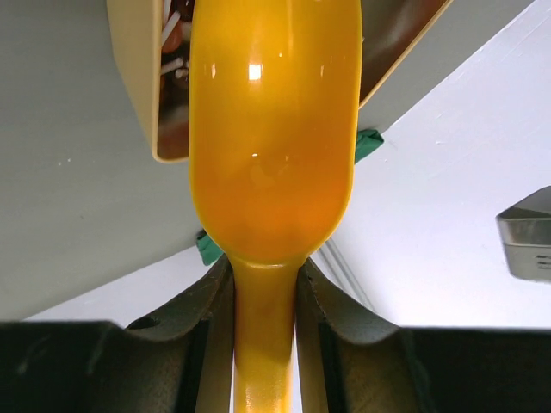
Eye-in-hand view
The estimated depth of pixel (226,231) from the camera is 4.4 in.
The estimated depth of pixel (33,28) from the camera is 4.5 in.
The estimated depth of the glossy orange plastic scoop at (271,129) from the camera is 4.1 in.
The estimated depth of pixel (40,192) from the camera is 7.9 in.
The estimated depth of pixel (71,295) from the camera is 17.6 in.
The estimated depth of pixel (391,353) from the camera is 1.5 in.
